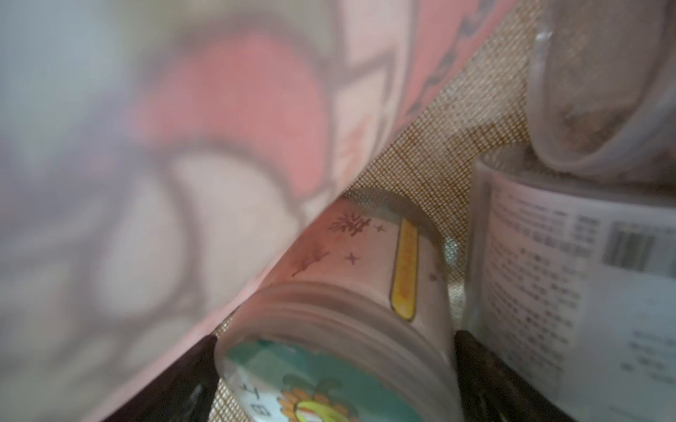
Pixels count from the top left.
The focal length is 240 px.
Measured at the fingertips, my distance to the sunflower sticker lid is 25 millimeters.
